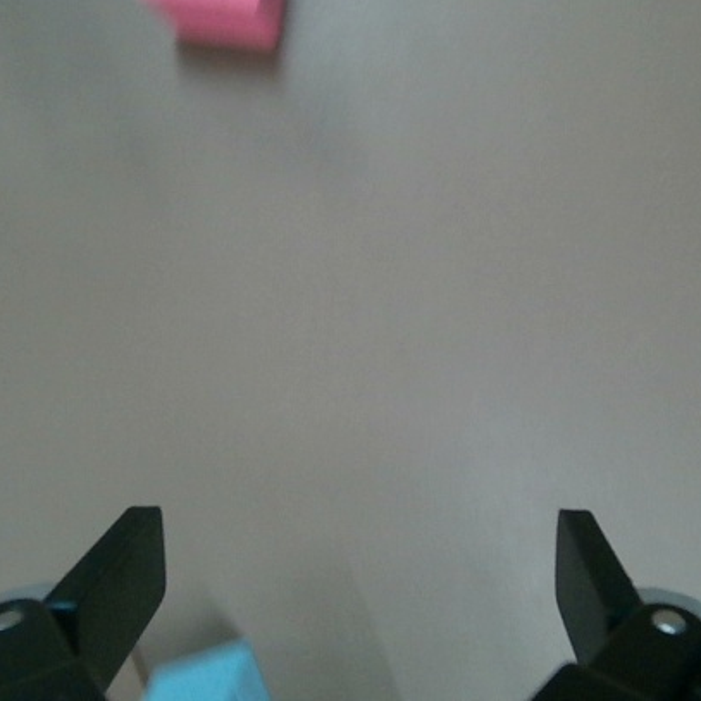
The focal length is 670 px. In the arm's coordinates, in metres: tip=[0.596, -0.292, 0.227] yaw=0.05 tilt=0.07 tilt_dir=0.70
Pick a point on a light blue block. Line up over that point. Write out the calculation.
Light blue block: pixel (221, 674)
Where the gripper would land: (363, 382)
Gap right in the image ≈ -0.086 m
Gap up in the image ≈ -0.168 m
Image right, in the arm's axes = (cos(yaw), sin(yaw)) = (cos(0.05), sin(0.05)) = (0.999, 0.050)
Image up, in the arm's axes = (-sin(yaw), cos(yaw)) = (-0.050, 0.999)
Move = gap right × image right + gap up × image up = -0.086 × (0.999, 0.050) + (-0.168) × (-0.050, 0.999) = (-0.078, -0.172) m
New position = tip + move = (0.596, -0.292) + (-0.078, -0.172) = (0.518, -0.464) m
Distance to move = √((-0.078)² + (-0.172)²) = 0.189 m
Already lined up (within 0.02 m)? 0.189 ≥ 0.02, so no
